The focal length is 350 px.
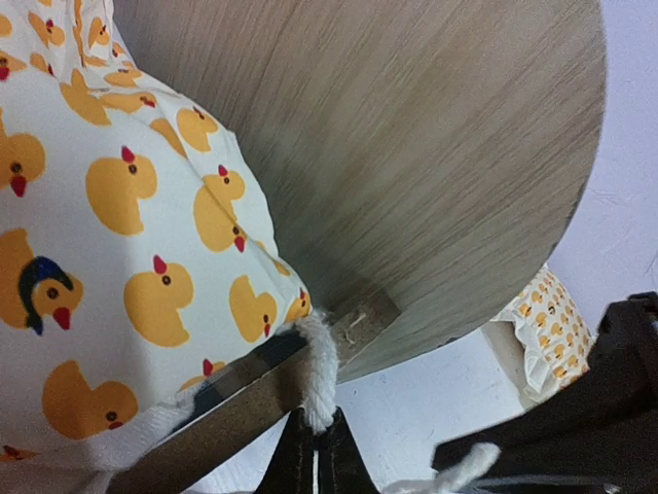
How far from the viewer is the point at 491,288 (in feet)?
0.304

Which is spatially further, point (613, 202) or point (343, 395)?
point (613, 202)

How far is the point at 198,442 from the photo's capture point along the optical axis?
68 mm

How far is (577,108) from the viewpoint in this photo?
0.201 ft

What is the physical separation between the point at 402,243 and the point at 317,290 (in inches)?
2.07

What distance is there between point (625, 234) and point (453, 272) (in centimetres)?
51.4

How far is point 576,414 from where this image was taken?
0.083 metres

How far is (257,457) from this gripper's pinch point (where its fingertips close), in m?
0.120

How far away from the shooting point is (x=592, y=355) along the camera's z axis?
118mm

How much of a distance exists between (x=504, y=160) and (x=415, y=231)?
0.036 meters

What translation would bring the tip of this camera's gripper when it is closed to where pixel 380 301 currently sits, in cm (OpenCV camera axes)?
(2.3, -3.1, 3.1)

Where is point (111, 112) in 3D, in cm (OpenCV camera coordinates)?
(-4.2, -2.6, 5.8)

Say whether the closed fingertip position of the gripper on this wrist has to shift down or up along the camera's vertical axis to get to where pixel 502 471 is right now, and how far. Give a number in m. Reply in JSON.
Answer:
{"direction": "down", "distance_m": 0.022}

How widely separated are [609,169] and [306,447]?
22.45 inches

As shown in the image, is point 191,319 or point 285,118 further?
point 285,118

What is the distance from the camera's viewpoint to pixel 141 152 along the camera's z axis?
6.0cm

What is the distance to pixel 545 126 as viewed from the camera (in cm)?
6.8

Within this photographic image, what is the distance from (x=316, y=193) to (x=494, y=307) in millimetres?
74

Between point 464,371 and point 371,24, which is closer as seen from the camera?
point 371,24

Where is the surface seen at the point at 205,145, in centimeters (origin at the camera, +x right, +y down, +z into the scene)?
(-3.1, -2.6, 8.9)

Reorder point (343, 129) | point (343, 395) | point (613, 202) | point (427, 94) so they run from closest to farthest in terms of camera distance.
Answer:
1. point (427, 94)
2. point (343, 129)
3. point (343, 395)
4. point (613, 202)

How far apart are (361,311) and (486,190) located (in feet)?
0.197

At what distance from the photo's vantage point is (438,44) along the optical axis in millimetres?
79

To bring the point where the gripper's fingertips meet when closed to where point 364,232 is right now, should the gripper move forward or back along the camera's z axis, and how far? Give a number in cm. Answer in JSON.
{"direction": "forward", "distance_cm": 2.7}

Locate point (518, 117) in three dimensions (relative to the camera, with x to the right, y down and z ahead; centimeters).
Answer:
(4.8, -3.0, 7.2)

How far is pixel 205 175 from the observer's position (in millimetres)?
85

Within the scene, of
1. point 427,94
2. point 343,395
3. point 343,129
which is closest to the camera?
point 427,94
